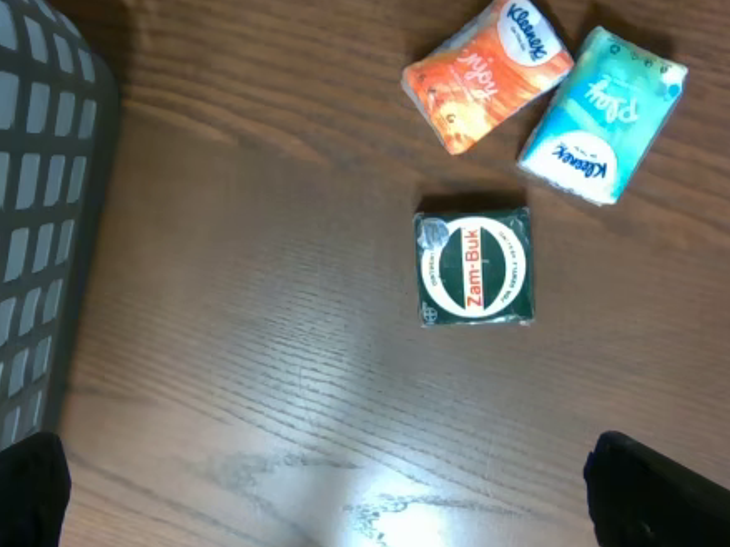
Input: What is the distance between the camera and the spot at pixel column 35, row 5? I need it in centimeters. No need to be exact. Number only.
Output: 24
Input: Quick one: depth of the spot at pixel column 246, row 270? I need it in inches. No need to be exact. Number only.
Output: 13
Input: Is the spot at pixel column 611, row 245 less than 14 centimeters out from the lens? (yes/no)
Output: No
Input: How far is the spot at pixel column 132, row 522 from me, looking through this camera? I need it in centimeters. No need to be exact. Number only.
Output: 37
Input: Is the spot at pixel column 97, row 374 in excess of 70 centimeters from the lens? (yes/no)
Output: No
